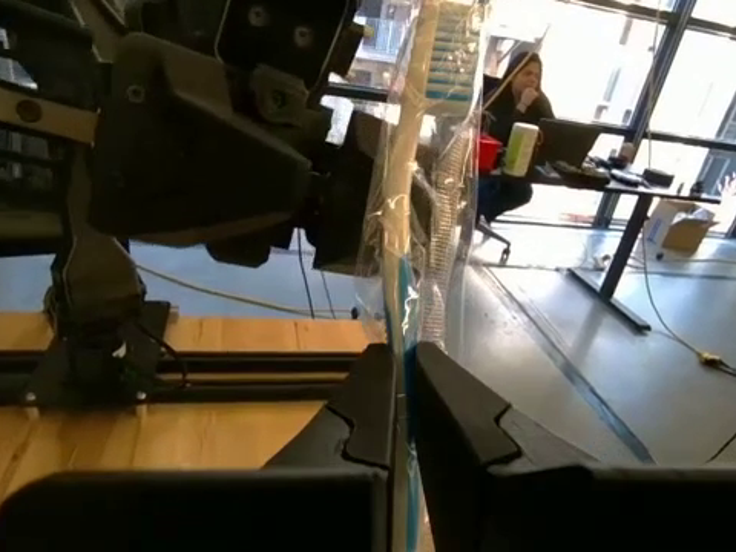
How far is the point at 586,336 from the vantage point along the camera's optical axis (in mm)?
2721

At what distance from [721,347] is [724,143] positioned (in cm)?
254.4

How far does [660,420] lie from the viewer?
2125 mm

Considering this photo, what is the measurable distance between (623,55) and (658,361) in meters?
2.464

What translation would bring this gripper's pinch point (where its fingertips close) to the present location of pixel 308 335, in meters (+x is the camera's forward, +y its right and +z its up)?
(0.616, -0.095, -0.068)

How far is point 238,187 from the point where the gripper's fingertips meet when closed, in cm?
6.6

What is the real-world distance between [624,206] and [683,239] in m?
0.567

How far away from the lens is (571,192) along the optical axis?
4335mm

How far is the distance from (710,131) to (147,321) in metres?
5.160

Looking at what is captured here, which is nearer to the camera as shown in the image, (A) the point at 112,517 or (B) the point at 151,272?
(A) the point at 112,517

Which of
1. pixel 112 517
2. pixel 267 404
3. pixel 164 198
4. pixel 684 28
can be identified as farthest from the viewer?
pixel 684 28

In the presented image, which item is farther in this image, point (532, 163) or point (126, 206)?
point (532, 163)

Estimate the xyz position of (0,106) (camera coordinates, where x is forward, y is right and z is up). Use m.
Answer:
(0.141, -0.107, 0.049)

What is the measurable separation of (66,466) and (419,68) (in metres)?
0.506

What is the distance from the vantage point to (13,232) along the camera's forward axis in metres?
0.731

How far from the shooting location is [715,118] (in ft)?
14.193

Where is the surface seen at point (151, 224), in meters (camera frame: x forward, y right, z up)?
(0.139, -0.061, 0.015)

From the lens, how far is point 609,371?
242.8 cm

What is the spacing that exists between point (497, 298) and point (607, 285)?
76.1 cm

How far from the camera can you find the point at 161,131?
13.3 cm

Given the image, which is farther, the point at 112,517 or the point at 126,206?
the point at 126,206

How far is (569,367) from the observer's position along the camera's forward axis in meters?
2.396

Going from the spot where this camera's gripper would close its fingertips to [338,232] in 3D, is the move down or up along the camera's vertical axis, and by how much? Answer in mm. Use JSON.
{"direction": "up", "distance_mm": 33}

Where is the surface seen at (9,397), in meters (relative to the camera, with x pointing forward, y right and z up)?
(0.505, -0.373, -0.127)

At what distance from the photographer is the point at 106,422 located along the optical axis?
512 millimetres

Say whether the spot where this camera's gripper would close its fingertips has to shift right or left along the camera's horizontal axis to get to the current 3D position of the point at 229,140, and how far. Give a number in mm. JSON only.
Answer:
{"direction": "left", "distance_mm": 46}

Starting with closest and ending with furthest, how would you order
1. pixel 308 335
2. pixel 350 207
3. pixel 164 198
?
1. pixel 164 198
2. pixel 350 207
3. pixel 308 335
